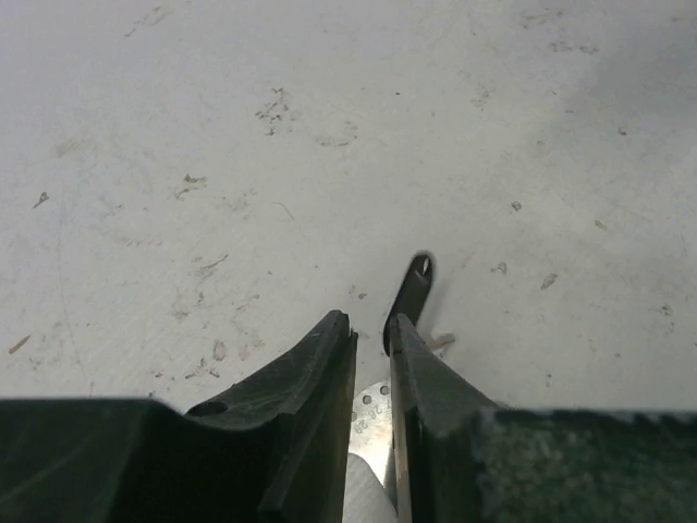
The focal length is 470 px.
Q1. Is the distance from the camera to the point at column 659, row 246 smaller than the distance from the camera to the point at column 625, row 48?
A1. Yes.

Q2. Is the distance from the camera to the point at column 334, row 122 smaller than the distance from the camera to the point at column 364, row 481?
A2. No.

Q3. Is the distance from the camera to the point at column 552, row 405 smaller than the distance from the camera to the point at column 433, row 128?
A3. Yes.

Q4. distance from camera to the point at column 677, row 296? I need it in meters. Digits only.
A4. 0.210

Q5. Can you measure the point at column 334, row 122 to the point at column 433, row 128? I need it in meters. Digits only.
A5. 0.060

